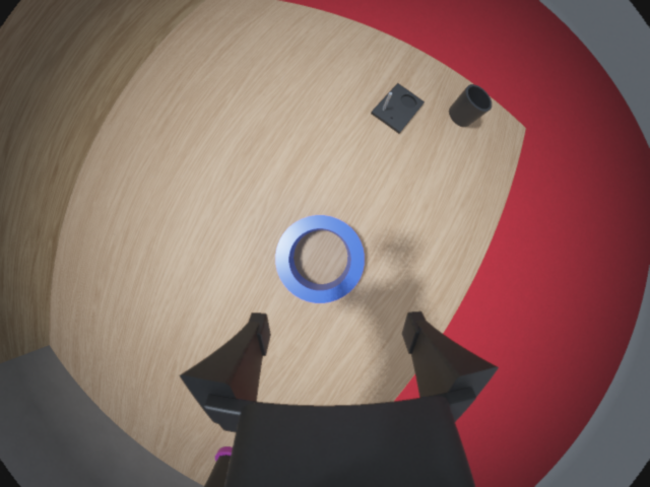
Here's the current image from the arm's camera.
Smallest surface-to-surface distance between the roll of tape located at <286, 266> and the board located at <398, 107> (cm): 17
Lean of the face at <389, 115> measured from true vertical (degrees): 88
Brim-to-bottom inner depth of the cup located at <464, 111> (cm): 6
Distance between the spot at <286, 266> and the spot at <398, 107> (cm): 30
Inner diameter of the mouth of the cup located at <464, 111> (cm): 4
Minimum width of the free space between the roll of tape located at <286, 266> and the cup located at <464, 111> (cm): 26
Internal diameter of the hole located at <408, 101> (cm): 3
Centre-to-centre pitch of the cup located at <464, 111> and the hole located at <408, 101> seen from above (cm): 10
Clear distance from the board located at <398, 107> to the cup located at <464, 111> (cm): 5
